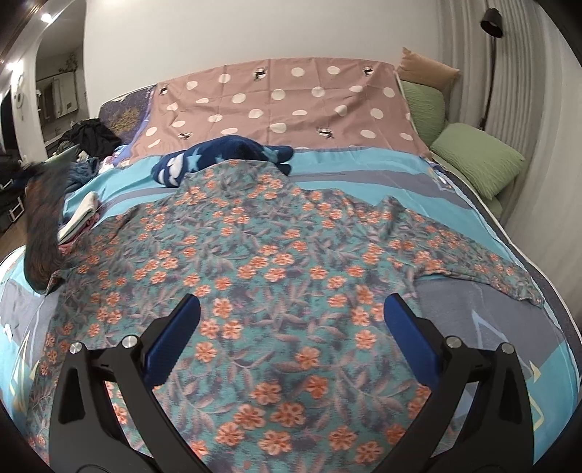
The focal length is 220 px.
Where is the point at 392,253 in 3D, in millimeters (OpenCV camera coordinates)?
(121, 26, 246)

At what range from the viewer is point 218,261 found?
9.59 inches

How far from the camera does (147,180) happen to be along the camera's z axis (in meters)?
0.64

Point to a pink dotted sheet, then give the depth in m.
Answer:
(291, 102), 0.966 m

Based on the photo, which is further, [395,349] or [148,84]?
[148,84]

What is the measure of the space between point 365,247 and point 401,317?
0.18 meters

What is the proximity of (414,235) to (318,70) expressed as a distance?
1.12m

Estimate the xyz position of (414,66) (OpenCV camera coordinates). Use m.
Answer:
(0.718, -0.958, 0.884)

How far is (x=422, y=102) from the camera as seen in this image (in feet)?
3.20

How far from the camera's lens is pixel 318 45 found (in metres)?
0.95

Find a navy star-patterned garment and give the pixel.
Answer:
(222, 158)

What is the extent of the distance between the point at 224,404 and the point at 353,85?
50.39 inches

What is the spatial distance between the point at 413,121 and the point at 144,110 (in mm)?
1552

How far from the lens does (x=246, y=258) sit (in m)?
0.25

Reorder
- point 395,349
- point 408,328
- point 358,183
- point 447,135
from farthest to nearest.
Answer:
point 447,135 → point 358,183 → point 395,349 → point 408,328

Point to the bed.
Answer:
[112,205]

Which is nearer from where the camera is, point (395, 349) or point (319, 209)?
point (395, 349)

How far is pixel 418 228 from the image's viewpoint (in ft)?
0.97

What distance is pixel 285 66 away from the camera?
0.98 m

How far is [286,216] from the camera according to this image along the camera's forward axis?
314mm
